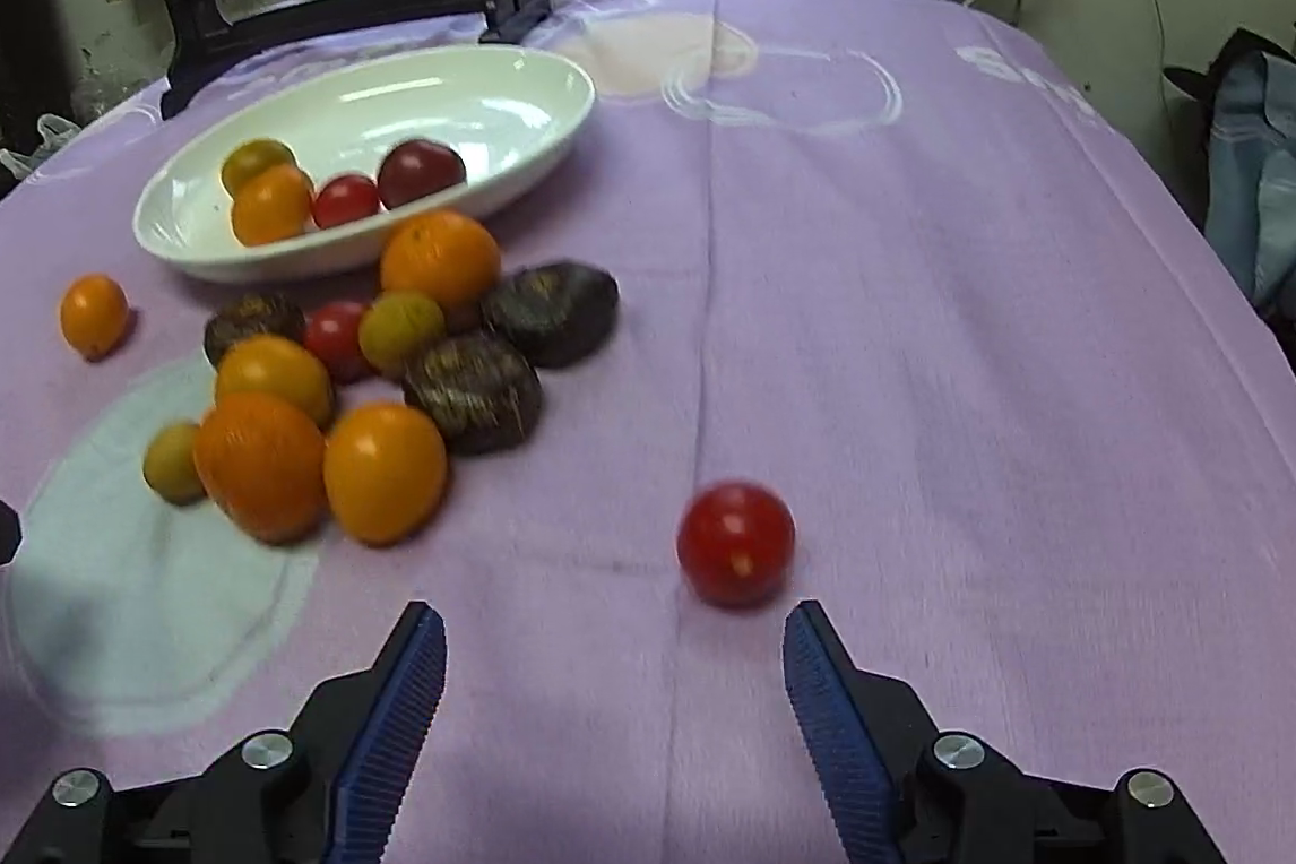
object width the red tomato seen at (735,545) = 29 mm
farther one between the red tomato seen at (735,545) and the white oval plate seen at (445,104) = the white oval plate
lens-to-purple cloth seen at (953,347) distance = 223 mm
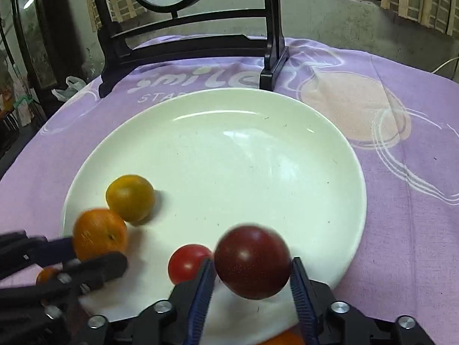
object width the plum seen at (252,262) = 41 mm
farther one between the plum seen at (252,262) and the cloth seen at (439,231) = the cloth
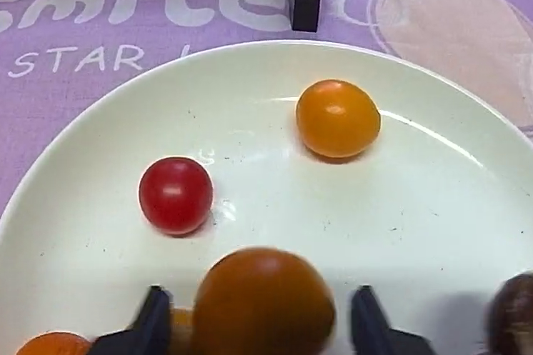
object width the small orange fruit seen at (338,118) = 39 mm
